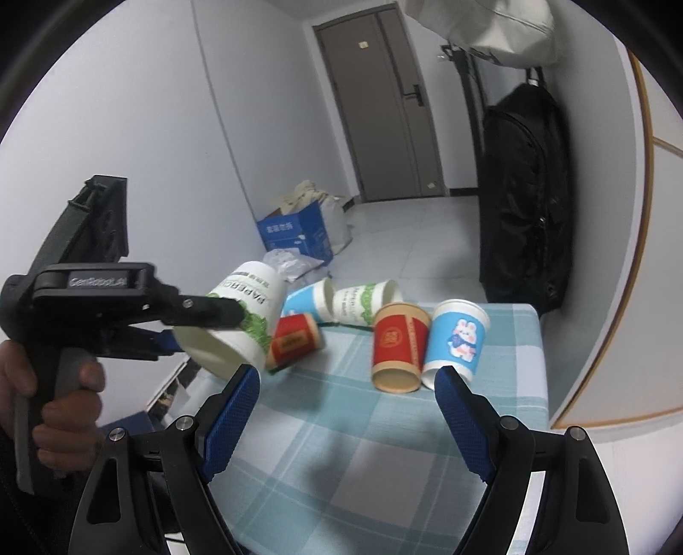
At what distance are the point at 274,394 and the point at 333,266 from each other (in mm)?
1262

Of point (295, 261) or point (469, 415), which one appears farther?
point (295, 261)

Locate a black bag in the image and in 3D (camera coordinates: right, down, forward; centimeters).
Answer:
(525, 192), at (26.3, -15.3, 30.3)

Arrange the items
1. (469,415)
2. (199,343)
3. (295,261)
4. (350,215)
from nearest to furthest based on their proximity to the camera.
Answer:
(469,415)
(199,343)
(295,261)
(350,215)

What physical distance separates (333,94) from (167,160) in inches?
72.47

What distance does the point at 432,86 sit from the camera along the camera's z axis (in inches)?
64.28

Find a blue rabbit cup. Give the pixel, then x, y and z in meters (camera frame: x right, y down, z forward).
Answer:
(455, 344), at (0.102, 0.046, 0.234)

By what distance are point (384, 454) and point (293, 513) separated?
10.5 centimetres

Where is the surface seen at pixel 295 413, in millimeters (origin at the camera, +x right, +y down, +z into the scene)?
(-60, 135, 277)

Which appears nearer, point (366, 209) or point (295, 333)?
point (295, 333)

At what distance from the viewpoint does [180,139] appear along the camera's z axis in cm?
84.9

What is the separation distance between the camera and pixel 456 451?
194 millimetres

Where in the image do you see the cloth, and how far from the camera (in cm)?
[342,448], 22.9 cm

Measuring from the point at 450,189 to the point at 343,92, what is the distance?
4.527 feet

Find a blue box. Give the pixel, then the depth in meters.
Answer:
(295,233), 1.324 meters

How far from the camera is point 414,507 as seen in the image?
161mm

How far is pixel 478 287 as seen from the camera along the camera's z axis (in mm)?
1054

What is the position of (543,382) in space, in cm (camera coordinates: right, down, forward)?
(21.1, 9.3, 21.6)

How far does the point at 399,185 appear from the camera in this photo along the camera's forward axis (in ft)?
7.71

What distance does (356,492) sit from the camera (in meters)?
0.18

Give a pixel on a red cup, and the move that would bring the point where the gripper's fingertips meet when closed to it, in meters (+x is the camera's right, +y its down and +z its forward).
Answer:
(295, 342), offset (-0.068, 0.022, 0.197)

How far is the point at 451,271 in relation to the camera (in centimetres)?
120.7
